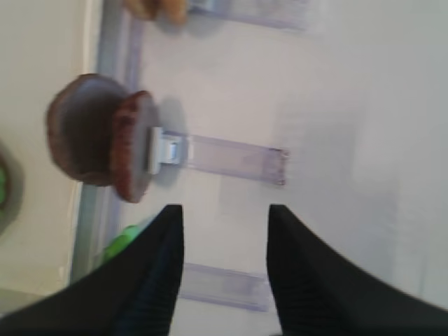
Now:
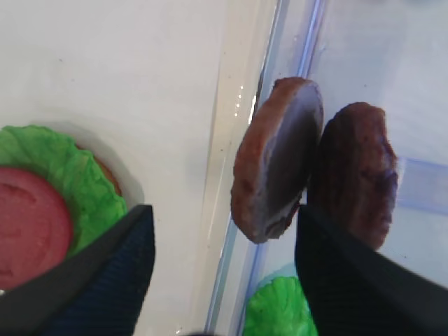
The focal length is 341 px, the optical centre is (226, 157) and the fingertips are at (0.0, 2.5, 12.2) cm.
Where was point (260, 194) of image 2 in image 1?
[58, 137]
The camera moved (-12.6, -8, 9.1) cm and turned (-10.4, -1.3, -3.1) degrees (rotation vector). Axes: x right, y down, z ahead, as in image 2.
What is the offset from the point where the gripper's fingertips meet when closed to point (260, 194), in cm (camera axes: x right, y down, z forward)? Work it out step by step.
Match in image 1: (58, 137)
Lens distortion: small
With the camera's turn undone = (58, 137) rotated by (10.4, 1.3, 3.1) degrees = (66, 65)
Parallax in x = 66 - 260 = -194 px
Pixels from centre = 66 - 226 = -160 px
Depth = (focal length * move right - pixels from centre * move ahead) / parallax = (341 * (-12.6) - (-160) * 9.1) / (-194) = (-4296.6 - (-1456)) / (-194) = -2840.6 / (-194) = 14.6 cm
Right of the camera = (x - centre x) * depth / focal length = (260 - 226) * 14.6 / 341 = 1.5 cm
Down from the camera = (y - centre y) * depth / focal length = (194 - 157) * 14.6 / 341 = 1.6 cm
Offset = (right, down, depth) - fingertips = (1.5, 1.6, 14.6) - (0.0, 2.5, 12.2) = (1.5, -0.9, 2.4) cm
Between the fingers? no
